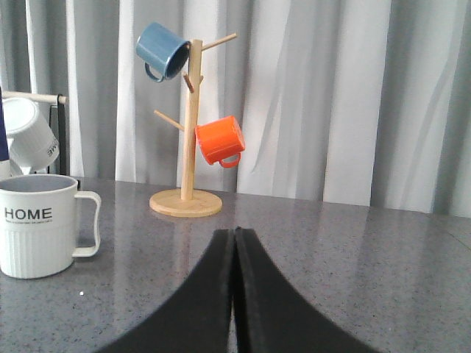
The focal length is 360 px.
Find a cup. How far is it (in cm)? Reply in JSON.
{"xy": [38, 202], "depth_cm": 37.4}
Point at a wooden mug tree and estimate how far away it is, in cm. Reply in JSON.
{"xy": [185, 201], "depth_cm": 64.9}
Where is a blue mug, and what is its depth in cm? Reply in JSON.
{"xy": [164, 51], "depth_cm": 59.0}
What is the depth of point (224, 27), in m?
0.698
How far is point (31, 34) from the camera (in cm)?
75.1
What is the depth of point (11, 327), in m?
0.316
